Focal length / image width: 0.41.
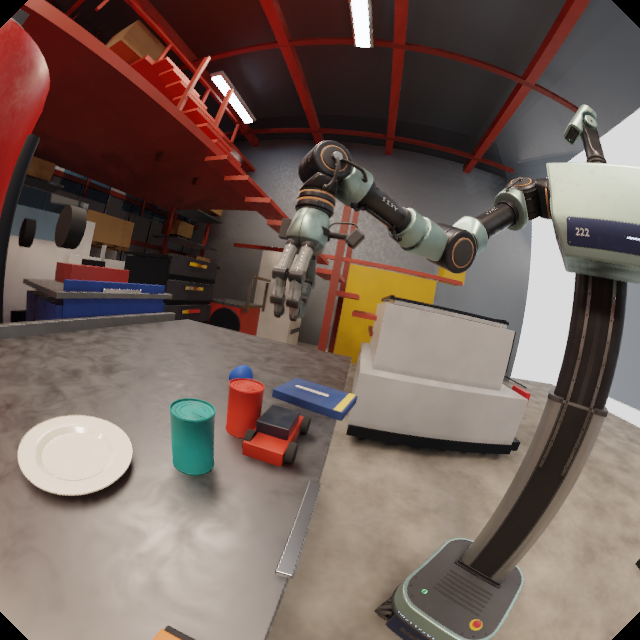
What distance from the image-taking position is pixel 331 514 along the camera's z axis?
1.120 m

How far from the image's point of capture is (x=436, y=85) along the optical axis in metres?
2.826

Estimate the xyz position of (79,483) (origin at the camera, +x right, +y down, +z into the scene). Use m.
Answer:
(-0.269, 0.183, 0.160)

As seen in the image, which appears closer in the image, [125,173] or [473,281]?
[125,173]

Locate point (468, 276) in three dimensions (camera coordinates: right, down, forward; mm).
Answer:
(3363, -985, 5200)

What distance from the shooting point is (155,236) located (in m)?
4.502

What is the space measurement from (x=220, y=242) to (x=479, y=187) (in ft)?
21.873

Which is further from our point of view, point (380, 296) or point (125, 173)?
point (380, 296)

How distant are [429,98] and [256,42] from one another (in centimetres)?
315.3

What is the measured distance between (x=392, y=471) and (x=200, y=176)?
12.826 ft

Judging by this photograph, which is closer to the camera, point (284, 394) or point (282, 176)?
point (284, 394)

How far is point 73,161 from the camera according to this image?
6.339ft

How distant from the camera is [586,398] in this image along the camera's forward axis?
41.6 centimetres

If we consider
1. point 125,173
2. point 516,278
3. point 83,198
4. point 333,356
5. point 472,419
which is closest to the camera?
point 333,356

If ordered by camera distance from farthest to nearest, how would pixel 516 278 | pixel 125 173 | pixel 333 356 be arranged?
pixel 516 278
pixel 125 173
pixel 333 356

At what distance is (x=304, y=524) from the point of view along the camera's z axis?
0.229 m

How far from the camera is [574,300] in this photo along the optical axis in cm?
48.4

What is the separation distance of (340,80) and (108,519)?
553.0cm

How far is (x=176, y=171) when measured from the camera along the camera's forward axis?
271.0cm

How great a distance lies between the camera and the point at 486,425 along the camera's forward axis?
1.696 meters

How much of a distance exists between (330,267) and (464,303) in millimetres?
3157

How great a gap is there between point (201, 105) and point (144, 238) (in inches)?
129.11

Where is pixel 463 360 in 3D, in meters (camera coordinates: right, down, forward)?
(1.163, 0.328, 1.880)
